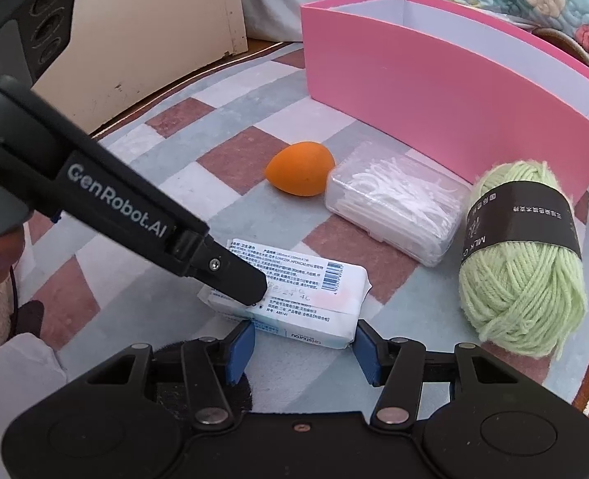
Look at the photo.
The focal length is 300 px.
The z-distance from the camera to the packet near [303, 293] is 13.1 cm.
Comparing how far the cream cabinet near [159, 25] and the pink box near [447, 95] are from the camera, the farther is the cream cabinet.
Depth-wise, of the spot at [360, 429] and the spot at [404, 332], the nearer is the spot at [360, 429].
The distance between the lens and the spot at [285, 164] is 20.5 cm.
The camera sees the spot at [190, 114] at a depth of 30.5 cm.
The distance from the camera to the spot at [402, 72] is 21.0 cm.
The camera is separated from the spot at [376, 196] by 18.2 cm.
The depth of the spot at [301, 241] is 19.6 cm.
